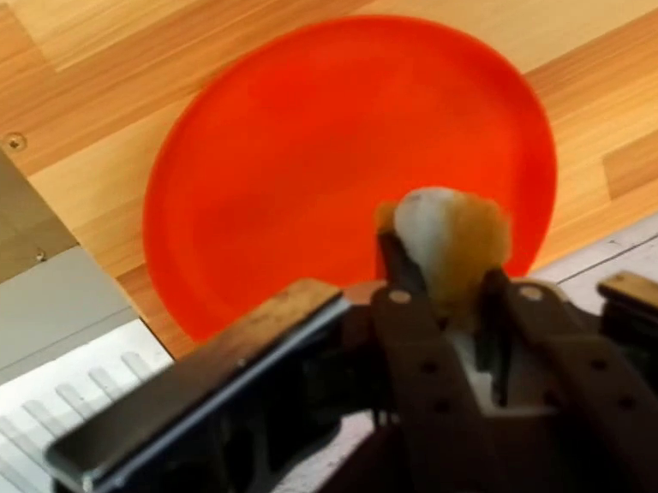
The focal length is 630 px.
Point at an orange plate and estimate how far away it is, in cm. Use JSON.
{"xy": [314, 149], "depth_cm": 26.8}
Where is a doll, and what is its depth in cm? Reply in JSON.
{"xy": [453, 234], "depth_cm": 15.3}
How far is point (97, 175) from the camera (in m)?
0.257
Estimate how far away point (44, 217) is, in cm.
36.4
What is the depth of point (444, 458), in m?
0.077
